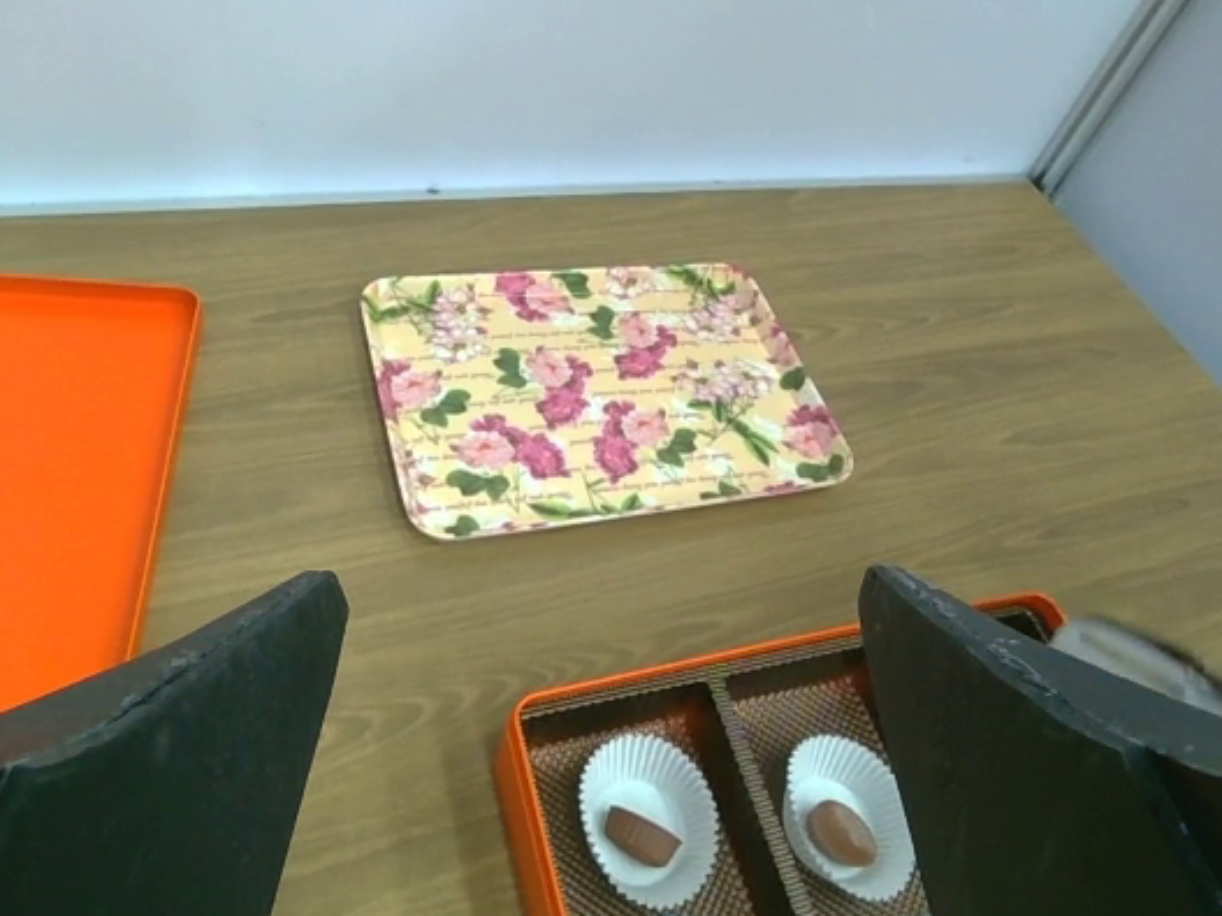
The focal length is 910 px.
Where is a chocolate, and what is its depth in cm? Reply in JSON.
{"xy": [634, 835], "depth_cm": 42.1}
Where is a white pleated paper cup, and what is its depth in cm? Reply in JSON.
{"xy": [638, 773], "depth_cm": 44.1}
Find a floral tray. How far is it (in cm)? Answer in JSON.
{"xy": [578, 395], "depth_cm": 60.0}
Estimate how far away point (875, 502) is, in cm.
60.5
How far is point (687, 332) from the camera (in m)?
0.661
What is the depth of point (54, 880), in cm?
7.3
